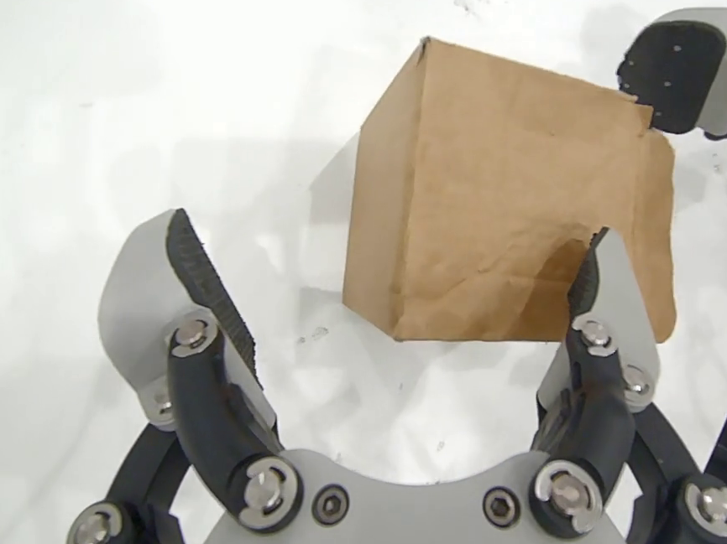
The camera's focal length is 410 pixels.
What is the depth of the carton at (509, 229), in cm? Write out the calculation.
Actual size ≈ 7.9 cm
Edge pixels: (509, 60), (509, 340)
Size in the image = 340 - 60 = 280 px
Depth = focal length × actual size / size in the image = 410 × 7.9 / 280 = 11.6 cm
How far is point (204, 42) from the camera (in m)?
0.167
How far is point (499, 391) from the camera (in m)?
0.193
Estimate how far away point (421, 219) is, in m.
0.104
